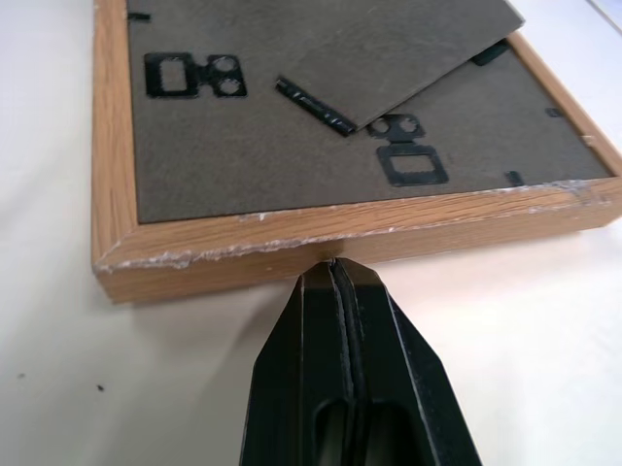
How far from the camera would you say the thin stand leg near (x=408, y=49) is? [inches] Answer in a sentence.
From where the picture was taken, the thin stand leg near (x=408, y=49) is about 5 inches away.

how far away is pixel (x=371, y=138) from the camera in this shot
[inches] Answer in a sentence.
Judging by eye, pixel (x=371, y=138) is 4 inches from the camera.

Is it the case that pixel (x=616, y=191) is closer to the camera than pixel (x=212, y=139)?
no

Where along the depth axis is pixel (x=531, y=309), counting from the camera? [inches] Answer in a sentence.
The estimated depth of pixel (x=531, y=309) from the camera is 5 inches.

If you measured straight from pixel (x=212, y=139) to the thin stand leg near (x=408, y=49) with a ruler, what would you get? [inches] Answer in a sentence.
The distance separating pixel (x=212, y=139) and the thin stand leg near (x=408, y=49) is roughly 3 inches.

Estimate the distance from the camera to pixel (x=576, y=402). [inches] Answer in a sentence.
Pixel (x=576, y=402) lies at roughly 4 inches from the camera.

